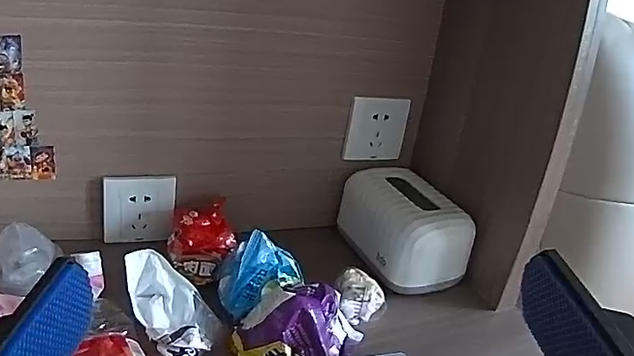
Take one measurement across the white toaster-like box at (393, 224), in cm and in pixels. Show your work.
True span: about 18.3 cm
Endpoints: (344, 187), (462, 277)
Apparent span = sqrt((462 - 344)^2 + (277 - 187)^2) = 148 px
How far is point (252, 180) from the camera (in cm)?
63.7
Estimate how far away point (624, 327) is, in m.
0.078
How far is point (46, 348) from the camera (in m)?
0.087
